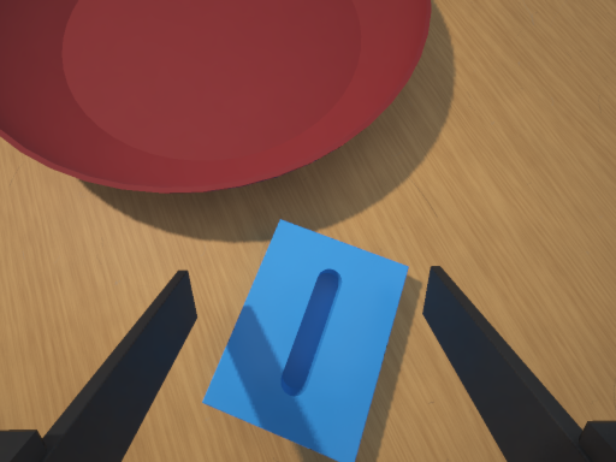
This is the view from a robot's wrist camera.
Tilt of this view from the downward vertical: 16 degrees
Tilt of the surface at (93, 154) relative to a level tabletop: 40 degrees
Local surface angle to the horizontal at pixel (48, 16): 36 degrees
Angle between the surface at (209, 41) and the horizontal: 0 degrees
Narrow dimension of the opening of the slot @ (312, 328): 0.012 m
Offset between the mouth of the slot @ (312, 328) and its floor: 0.014 m
